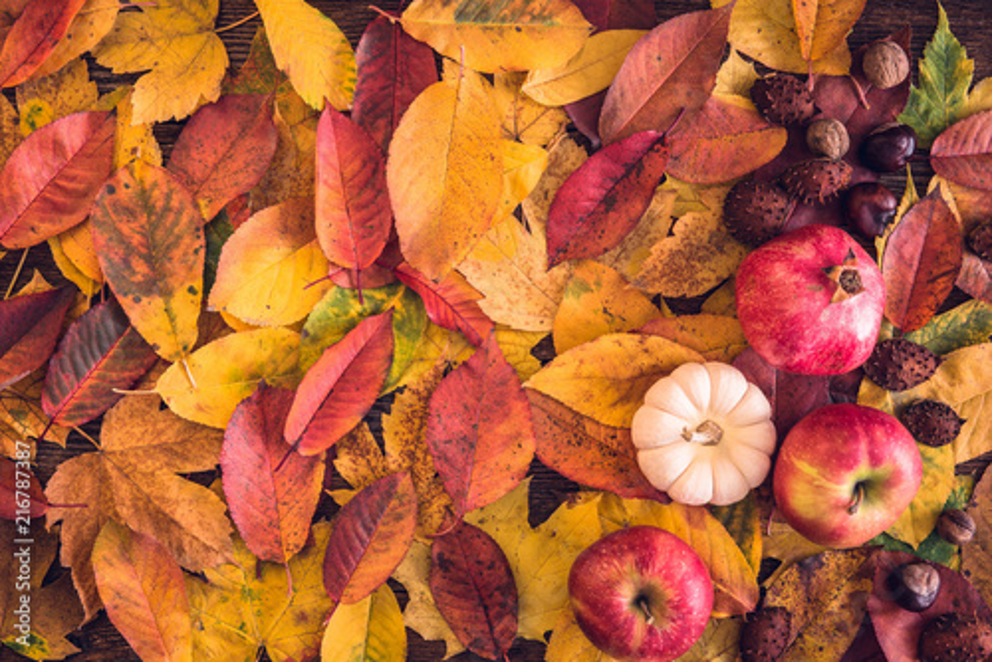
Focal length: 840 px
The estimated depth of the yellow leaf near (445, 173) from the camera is 0.430 metres.
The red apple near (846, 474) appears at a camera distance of 0.416 metres.
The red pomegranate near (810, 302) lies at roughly 0.415 metres from the camera.
